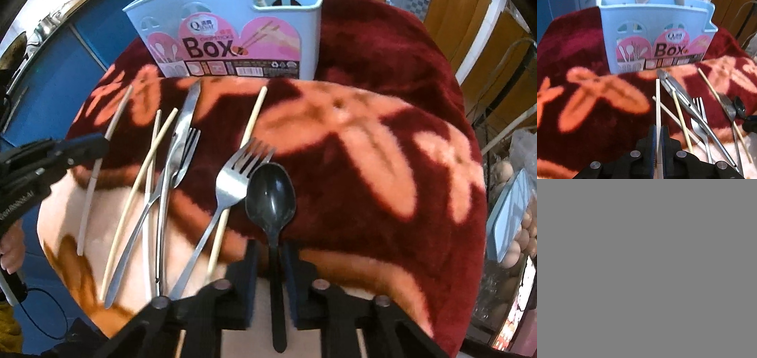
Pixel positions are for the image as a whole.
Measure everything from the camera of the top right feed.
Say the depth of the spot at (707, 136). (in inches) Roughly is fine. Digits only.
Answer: 6
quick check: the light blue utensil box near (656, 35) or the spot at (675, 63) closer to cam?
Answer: light blue utensil box near (656, 35)
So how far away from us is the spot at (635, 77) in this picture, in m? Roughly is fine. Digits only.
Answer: 0.20
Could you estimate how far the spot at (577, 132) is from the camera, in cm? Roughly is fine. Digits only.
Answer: 15
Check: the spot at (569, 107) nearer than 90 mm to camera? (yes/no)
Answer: no
